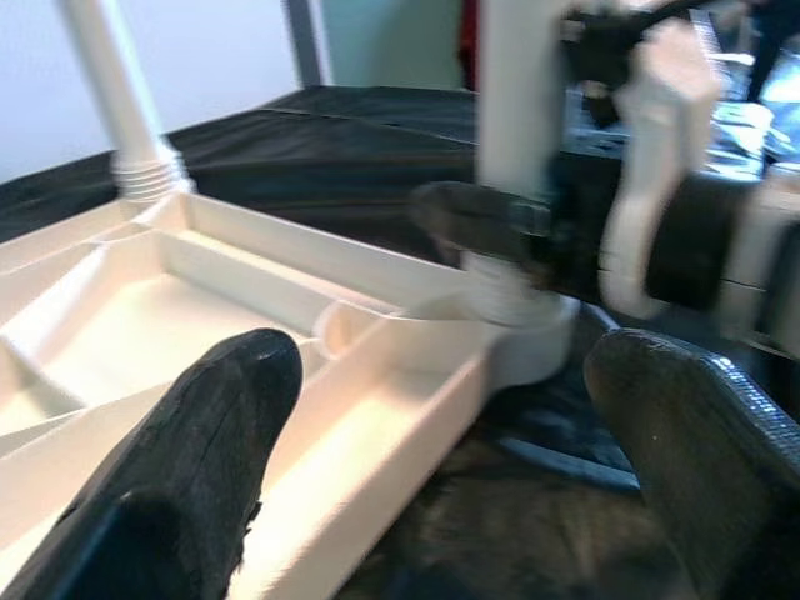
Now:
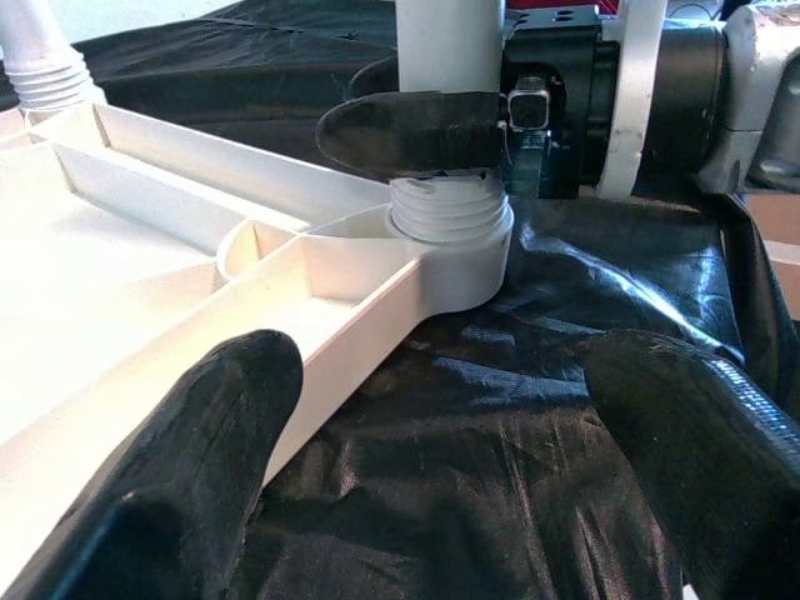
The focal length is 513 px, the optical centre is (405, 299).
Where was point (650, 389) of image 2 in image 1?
on the gripper
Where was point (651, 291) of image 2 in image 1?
hidden
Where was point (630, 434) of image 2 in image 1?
on the gripper
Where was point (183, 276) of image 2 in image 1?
hidden
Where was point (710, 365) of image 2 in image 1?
on the gripper
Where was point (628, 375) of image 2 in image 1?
on the gripper
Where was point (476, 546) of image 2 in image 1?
out of view
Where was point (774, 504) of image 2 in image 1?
on the gripper
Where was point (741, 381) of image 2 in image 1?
on the gripper
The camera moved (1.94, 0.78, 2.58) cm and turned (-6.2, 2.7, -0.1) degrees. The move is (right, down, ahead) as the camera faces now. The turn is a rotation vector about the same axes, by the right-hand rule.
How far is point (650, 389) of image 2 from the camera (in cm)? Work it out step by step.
Match in image 1: it moves with the camera, so can't triangulate
Depth by eye ≈ 7.9 cm
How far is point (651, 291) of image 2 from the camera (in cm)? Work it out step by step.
Match in image 1: hidden, so can't triangulate
Depth by eye ≈ 21.9 cm
